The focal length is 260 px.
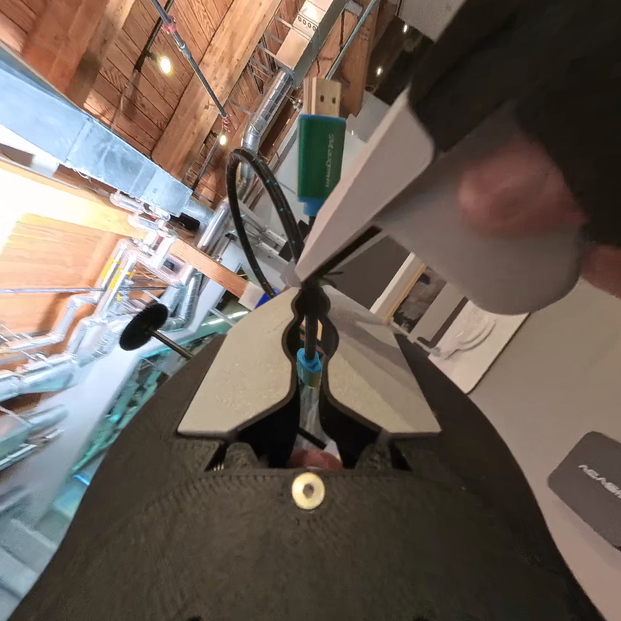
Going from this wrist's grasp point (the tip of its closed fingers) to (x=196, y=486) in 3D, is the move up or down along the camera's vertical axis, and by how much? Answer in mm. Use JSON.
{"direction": "down", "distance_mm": 44}

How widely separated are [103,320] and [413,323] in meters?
3.236

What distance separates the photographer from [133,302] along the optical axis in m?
4.089

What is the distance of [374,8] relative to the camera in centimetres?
433.8

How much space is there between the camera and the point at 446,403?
0.228ft

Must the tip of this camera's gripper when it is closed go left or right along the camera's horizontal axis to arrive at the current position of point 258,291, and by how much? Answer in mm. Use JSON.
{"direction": "left", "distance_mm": 367}

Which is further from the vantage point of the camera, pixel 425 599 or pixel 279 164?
pixel 279 164

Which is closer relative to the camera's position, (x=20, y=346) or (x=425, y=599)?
(x=425, y=599)

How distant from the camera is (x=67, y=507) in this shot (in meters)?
3.877

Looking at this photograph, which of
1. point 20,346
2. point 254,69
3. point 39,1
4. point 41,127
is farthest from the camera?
point 254,69

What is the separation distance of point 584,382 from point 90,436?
4631mm

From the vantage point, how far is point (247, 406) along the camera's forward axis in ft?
0.225

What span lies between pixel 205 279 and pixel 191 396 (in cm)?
453.2

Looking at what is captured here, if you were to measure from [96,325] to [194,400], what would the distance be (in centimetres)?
362.1

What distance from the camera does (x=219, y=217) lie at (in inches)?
123.17

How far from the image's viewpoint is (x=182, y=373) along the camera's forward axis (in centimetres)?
7.8

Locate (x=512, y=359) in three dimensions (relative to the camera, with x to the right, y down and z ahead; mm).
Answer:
(271, 65, 350)

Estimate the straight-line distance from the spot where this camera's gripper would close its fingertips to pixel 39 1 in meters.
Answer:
3.000

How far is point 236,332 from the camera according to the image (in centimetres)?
9.5

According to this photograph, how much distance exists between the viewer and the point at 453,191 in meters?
0.061

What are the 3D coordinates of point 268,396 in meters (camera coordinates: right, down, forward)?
(-0.012, 0.023, 0.071)

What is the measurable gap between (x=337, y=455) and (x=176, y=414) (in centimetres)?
68.1

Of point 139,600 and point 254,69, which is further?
point 254,69

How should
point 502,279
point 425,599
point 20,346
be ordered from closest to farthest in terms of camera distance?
point 425,599 → point 502,279 → point 20,346

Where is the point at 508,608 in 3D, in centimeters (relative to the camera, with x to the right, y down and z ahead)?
(2.8, 4.2, 3.7)

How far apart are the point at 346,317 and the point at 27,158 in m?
2.723

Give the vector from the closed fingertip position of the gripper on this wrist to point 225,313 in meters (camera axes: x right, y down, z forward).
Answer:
(-1.526, 0.072, 4.557)
